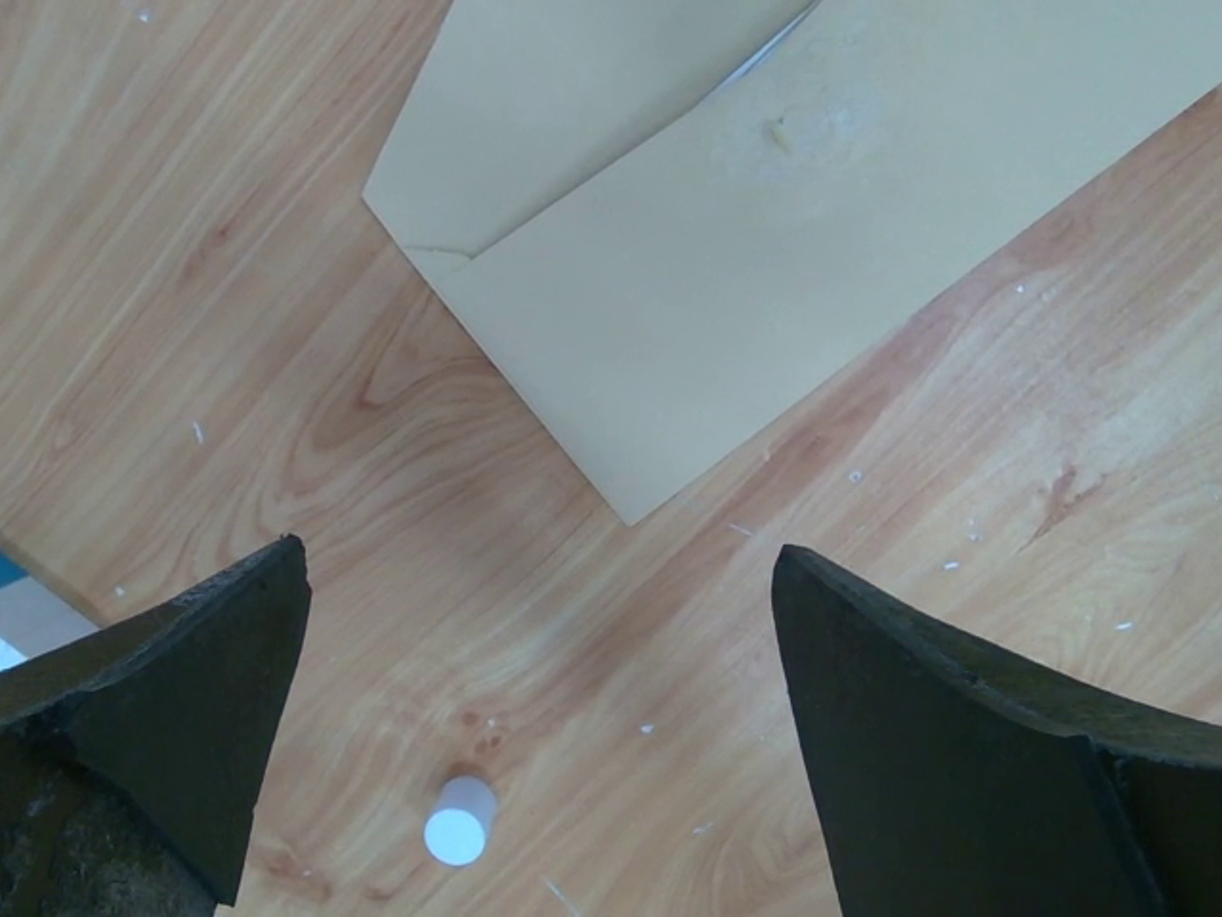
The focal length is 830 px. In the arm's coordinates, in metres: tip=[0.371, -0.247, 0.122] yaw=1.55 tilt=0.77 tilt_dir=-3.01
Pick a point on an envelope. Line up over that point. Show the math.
Envelope: pixel (676, 243)
Spot straight below the gripper: (590, 476)
Offset right in the image ≈ 0.024 m
Offset up in the image ≈ 0.070 m
Image right, in the arm's axes = (cos(yaw), sin(yaw)) = (cos(1.55), sin(1.55)) = (0.021, 1.000)
Image up, in the arm's axes = (-sin(yaw), cos(yaw)) = (-1.000, 0.021)
Move = offset right × image right + offset up × image up = 0.024 × (0.021, 1.000) + 0.070 × (-1.000, 0.021) = (-0.069, 0.025) m
Goal = tip + move = (0.371, -0.247) + (-0.069, 0.025) = (0.302, -0.222) m
Distance to move = √((-0.069)² + 0.025²) = 0.073 m
Lined up before the move (within 0.02 m)? 0.073 ≥ 0.02, so no
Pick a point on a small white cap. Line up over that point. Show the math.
Small white cap: pixel (463, 816)
Spot straight below the gripper: (590, 476)
Offset right in the image ≈ -0.036 m
Offset up in the image ≈ -0.108 m
Image right, in the arm's axes = (cos(yaw), sin(yaw)) = (cos(1.55), sin(1.55)) = (0.021, 1.000)
Image up, in the arm's axes = (-sin(yaw), cos(yaw)) = (-1.000, 0.021)
Move = offset right × image right + offset up × image up = -0.036 × (0.021, 1.000) + (-0.108) × (-1.000, 0.021) = (0.107, -0.038) m
Goal = tip + move = (0.371, -0.247) + (0.107, -0.038) = (0.478, -0.285) m
Distance to move = √(0.107² + (-0.038)²) = 0.114 m
Lined up before the move (within 0.02 m)? 0.114 ≥ 0.02, so no
